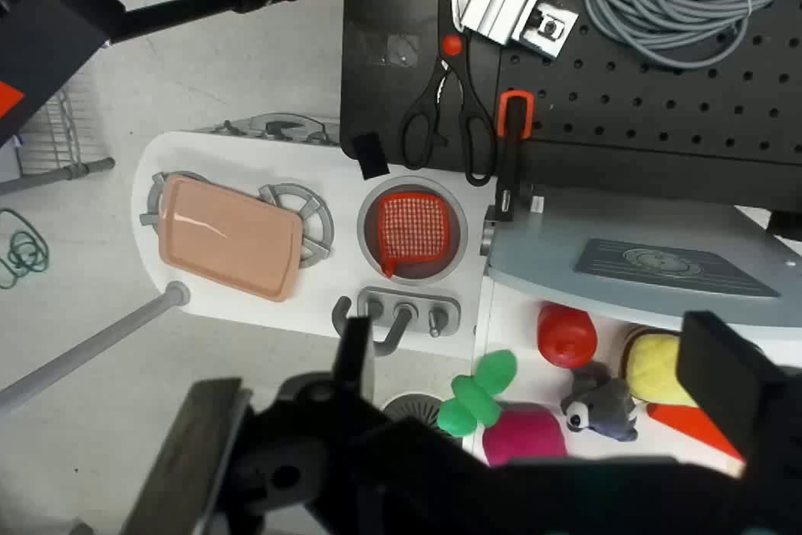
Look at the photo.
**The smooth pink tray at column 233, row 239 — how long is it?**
About 22.7 cm.

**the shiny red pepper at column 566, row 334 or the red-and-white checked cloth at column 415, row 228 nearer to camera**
The shiny red pepper is nearer the lens.

